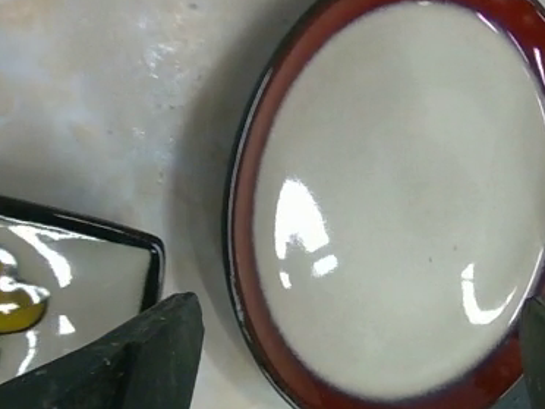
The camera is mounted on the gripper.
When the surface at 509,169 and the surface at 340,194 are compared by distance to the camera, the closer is the surface at 340,194.
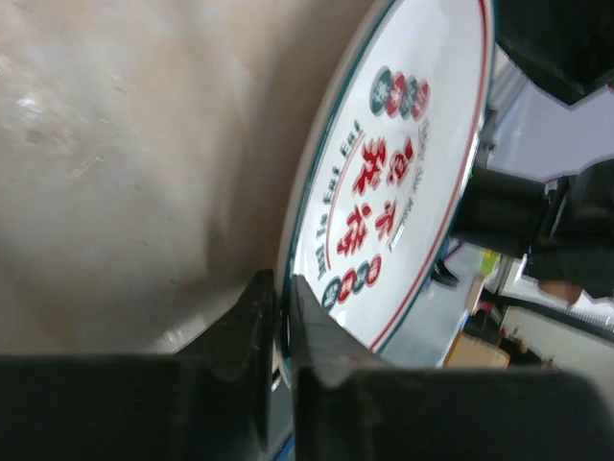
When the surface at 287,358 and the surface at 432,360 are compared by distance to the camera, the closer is the surface at 287,358.
